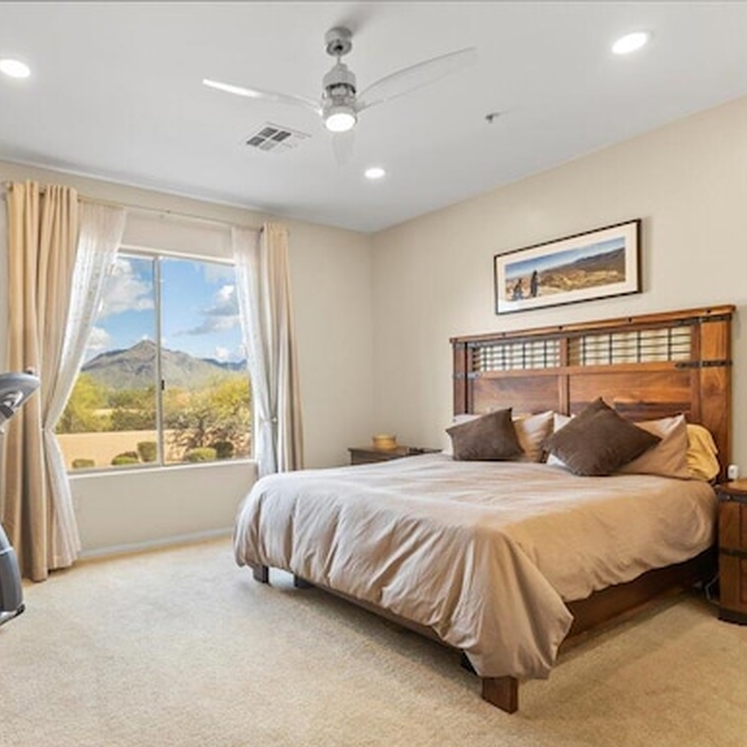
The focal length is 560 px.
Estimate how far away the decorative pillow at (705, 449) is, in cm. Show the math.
Edge pixels: (703, 426), (703, 480)
Real span: about 32.2 cm
Span in pixels = 480 - 426 = 54 px
Distance from the camera = focal length * real span / span in pixels = 560 * 32.2 / 54 = 333.9 cm
